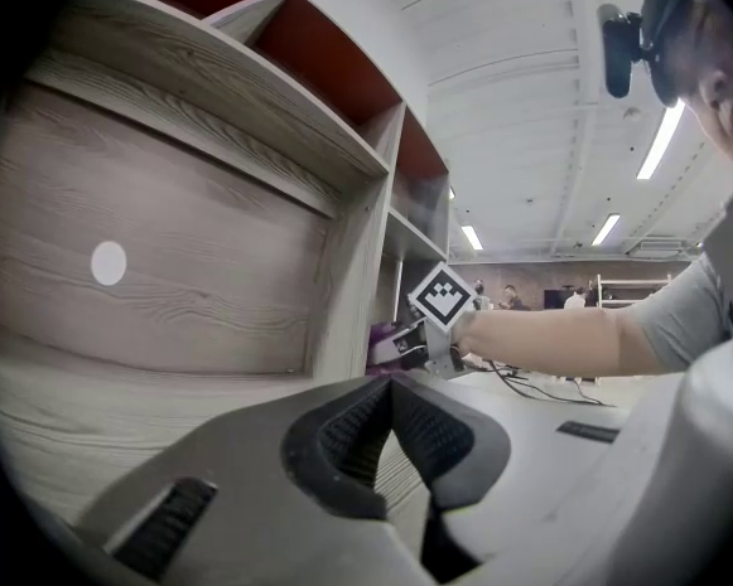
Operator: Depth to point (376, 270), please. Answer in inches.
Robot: 9.8 inches
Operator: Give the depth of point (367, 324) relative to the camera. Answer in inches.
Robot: 9.4 inches
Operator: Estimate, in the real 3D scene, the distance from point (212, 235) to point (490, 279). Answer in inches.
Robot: 212.0 inches
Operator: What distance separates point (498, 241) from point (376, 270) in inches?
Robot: 197.3 inches
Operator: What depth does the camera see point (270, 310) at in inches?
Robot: 10.7 inches
